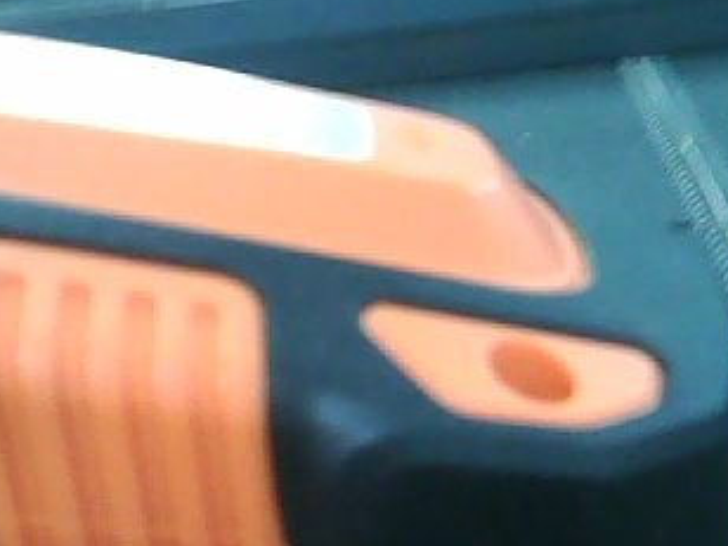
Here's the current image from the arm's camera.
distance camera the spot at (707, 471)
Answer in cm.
approx. 7.4 cm
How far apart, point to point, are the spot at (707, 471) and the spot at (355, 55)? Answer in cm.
approx. 73.7 cm
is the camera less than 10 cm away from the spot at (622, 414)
yes
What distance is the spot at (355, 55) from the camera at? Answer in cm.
approx. 79.3 cm
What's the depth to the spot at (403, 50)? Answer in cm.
approx. 79.1 cm
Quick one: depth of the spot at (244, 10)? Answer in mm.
approx. 776 mm
